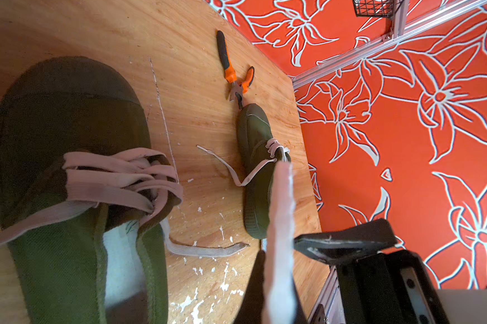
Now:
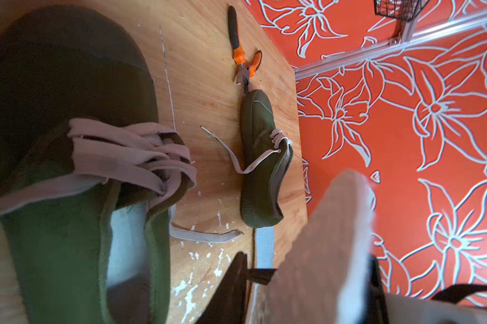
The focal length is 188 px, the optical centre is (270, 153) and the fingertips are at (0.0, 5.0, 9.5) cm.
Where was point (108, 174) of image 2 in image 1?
[96, 198]
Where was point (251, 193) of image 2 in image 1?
[252, 204]
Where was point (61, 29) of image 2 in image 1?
[56, 77]
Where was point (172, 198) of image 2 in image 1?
[160, 215]
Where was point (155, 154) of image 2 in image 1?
[140, 176]
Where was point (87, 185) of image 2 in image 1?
[80, 210]
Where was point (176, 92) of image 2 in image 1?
[169, 117]
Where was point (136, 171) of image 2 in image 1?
[122, 193]
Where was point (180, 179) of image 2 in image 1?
[166, 197]
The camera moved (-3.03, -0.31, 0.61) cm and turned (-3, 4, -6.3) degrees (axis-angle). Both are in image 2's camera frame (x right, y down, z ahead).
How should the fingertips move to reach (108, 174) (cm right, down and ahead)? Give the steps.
Same point in image 1: (96, 198)
Lens distortion: small
With the camera's turn undone = (96, 198) rotated by (3, -4, 6.3) degrees = (68, 169)
Parallax in x = 68 - 108 = -40 px
Pixels from centre = 68 - 270 = -202 px
Depth = (focal length * move right - pixels from centre * move ahead) / parallax = (188 * (-3.03) - (-202) * 0.61) / (-40) = (-569.64 - (-123.22)) / (-40) = -446.42 / (-40) = 11.2 cm
Right of the camera = (x - centre x) * depth / focal length = (108 - 270) * 11.2 / 188 = -9.7 cm
Down from the camera = (y - centre y) * depth / focal length = (174 - 153) * 11.2 / 188 = 1.3 cm
Offset = (right, down, depth) - fingertips = (-9.7, 1.3, 11.2) - (0.0, 5.0, 9.5) = (-9.7, -3.7, 1.7) cm
Would the fingertips close on that exact spot? no
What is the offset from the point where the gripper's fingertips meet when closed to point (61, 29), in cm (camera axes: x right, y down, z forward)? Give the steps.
Same point in image 1: (56, 77)
Lens distortion: small
With the camera's turn undone = (56, 77) rotated by (3, -4, 6.3) degrees = (28, 31)
Parallax in x = 28 - 61 = -33 px
Pixels from centre = 28 - 270 = -242 px
Depth = (focal length * move right - pixels from centre * move ahead) / parallax = (188 * (-3.03) - (-242) * 0.61) / (-33) = (-569.64 - (-147.62)) / (-33) = -422.02 / (-33) = 12.8 cm
Right of the camera ~ -14.3 cm
Down from the camera ~ -8.0 cm
Offset = (right, down, depth) - fingertips = (-14.3, -8.0, 12.8) - (0.0, 5.0, 9.5) = (-14.3, -13.0, 3.3) cm
Would the fingertips close on that exact spot? no
